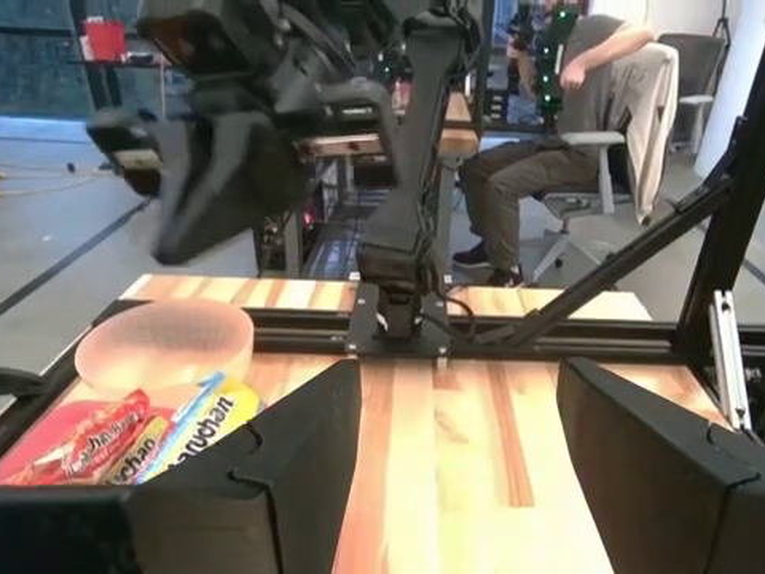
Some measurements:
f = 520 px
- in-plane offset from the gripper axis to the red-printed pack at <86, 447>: 23 centimeters left / 16 centimeters down
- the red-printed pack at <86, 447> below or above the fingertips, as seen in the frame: below
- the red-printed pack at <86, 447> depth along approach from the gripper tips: 19 centimeters
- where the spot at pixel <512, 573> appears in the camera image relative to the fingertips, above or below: below
